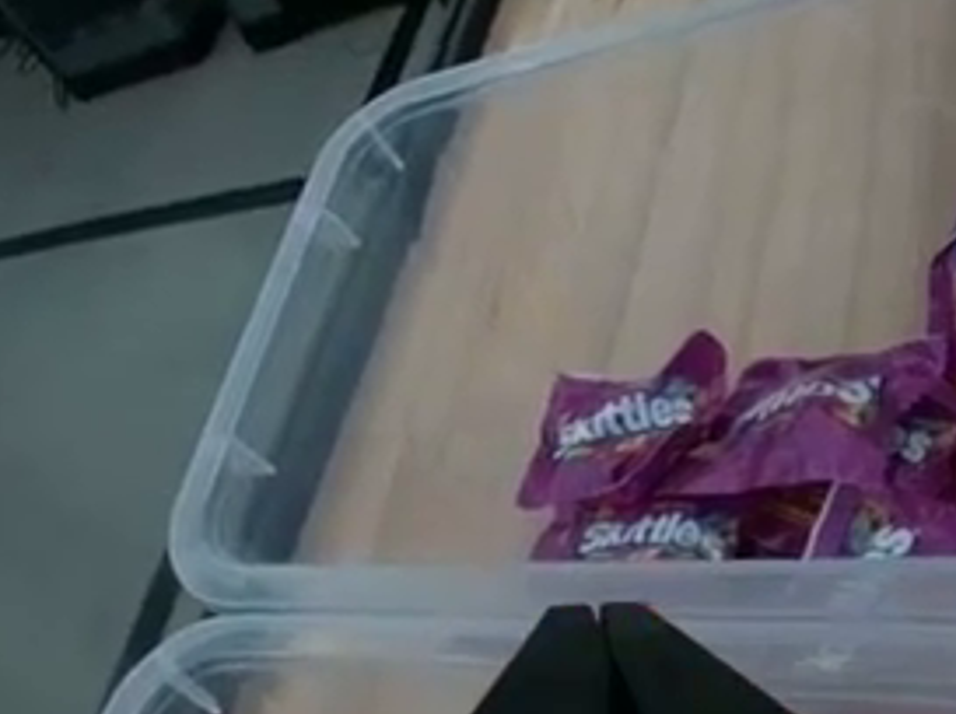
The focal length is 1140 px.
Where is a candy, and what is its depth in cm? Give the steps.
Position in the image: (621, 428)
Edges: (534, 457), (721, 398)
Apparent size = √((721 - 534)² + (457 - 398)²) = 196 px
Real size ≈ 7.1 cm
Depth = focal length · real size / apparent size = 1140 · 7.1 / 196 = 41.3 cm
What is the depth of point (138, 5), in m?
2.717
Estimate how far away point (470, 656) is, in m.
0.247
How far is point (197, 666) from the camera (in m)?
0.276
